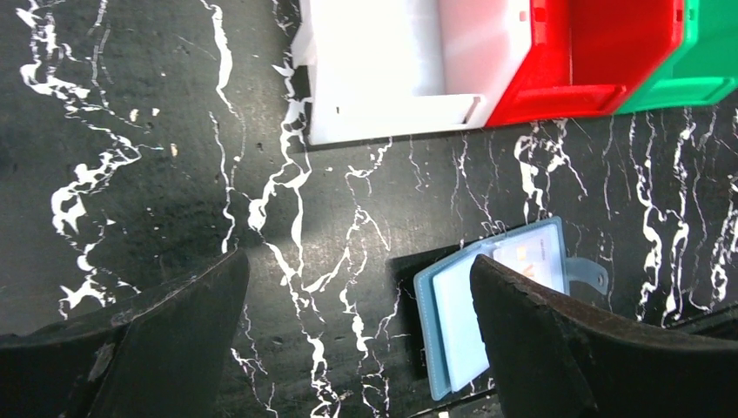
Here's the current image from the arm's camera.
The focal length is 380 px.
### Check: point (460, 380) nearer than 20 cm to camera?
no

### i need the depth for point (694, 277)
39.8 cm

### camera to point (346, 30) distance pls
24.9 cm

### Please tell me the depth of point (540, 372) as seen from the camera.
9.0 cm

